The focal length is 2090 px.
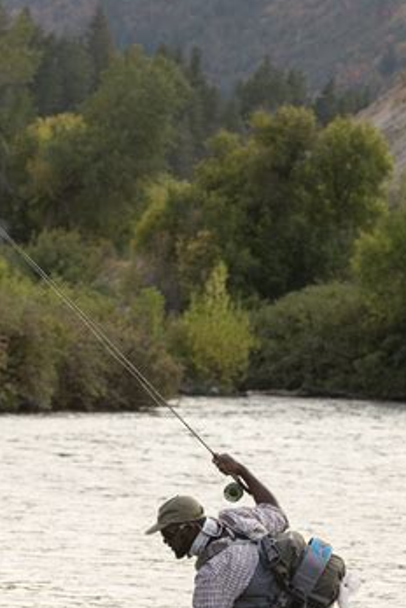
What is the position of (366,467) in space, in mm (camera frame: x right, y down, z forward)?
(2920, 2922, 37435)

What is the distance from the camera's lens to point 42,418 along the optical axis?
157 feet

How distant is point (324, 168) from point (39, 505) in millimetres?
50193

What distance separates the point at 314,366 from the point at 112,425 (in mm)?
20871

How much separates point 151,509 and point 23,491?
227 centimetres

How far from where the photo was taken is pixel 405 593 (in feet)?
70.8

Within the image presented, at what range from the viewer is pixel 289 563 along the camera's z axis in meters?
11.1

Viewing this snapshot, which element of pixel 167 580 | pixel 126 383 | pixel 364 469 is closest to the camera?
pixel 167 580

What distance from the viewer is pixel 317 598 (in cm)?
1125

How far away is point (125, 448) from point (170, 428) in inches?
269

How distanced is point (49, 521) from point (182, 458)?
11359 millimetres

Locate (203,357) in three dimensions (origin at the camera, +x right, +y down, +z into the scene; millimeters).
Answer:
(27, 1637, 64205)

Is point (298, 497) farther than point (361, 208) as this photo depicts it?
No

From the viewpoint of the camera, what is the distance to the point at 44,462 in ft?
118

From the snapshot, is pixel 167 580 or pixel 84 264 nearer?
pixel 167 580

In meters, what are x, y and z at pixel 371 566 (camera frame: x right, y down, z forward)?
(1.92, 3.00, 23.85)

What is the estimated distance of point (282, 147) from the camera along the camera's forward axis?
7920 centimetres

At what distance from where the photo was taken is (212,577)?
11115 mm

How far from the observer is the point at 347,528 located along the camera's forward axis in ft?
90.7

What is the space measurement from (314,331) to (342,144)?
1285cm

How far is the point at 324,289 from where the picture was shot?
7028 cm

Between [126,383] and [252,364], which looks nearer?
[126,383]

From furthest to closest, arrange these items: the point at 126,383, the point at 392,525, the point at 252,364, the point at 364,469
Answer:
the point at 252,364
the point at 126,383
the point at 364,469
the point at 392,525
